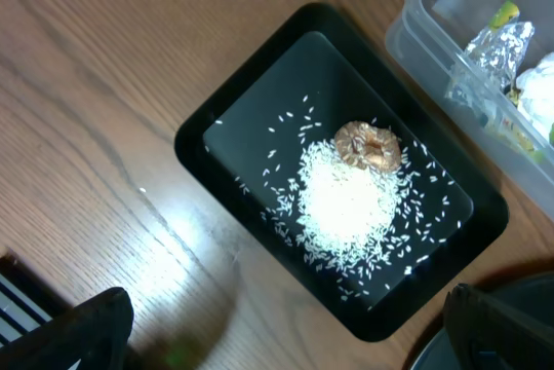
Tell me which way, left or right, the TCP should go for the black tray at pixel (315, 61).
right
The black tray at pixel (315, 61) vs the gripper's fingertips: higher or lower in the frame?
higher
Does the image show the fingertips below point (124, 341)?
no
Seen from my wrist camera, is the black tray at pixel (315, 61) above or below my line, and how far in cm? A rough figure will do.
4 cm up
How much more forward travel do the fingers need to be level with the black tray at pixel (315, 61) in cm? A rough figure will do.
about 27 cm
